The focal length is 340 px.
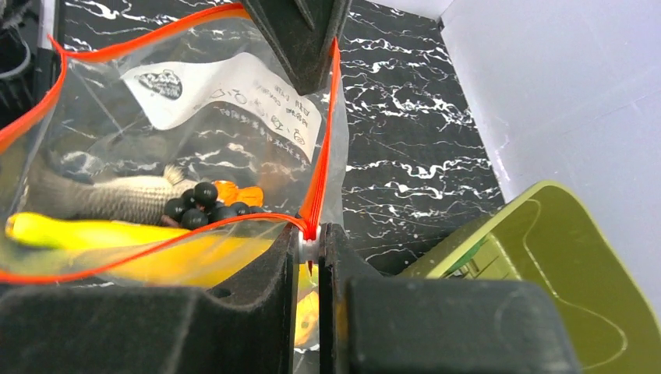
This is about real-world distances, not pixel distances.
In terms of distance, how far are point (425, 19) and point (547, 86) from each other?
31.9 centimetres

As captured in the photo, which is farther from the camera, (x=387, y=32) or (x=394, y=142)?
(x=387, y=32)

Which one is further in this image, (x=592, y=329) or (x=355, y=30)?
(x=355, y=30)

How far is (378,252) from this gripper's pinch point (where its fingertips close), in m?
0.351

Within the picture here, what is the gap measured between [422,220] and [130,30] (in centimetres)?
49.6

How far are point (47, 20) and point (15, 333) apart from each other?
0.520 metres

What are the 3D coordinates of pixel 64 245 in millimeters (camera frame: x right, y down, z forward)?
(-131, 27, 164)

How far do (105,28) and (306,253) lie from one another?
0.466 metres

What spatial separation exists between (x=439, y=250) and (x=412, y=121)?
29.3cm

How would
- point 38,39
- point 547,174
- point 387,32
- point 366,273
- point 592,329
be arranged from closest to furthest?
point 366,273, point 38,39, point 592,329, point 547,174, point 387,32

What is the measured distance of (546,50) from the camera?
61.6cm

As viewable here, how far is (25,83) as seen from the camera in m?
0.356

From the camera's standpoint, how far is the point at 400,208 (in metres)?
0.534

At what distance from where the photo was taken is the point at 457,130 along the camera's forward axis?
0.679 metres

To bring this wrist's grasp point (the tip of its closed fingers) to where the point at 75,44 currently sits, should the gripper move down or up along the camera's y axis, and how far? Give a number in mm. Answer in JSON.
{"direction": "up", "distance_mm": 191}

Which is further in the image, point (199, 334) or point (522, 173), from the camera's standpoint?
point (522, 173)

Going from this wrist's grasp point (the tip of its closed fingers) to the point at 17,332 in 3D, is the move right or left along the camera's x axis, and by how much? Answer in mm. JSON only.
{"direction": "left", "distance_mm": 20}

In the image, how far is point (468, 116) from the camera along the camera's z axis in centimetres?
71.7

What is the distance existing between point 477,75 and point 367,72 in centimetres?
29.0

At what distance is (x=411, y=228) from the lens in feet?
1.735

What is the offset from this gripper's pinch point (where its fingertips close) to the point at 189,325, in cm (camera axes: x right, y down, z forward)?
(-0.6, -0.4, -11.6)

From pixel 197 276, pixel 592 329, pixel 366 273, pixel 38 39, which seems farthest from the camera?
pixel 592 329

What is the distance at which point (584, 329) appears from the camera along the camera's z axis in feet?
1.637

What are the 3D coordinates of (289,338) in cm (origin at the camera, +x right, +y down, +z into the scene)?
(-1.1, 3.9, 8.9)

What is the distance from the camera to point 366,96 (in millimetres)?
595

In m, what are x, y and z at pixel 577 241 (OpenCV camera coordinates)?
(0.353, 0.074, 0.480)

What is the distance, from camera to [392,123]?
59.9 centimetres
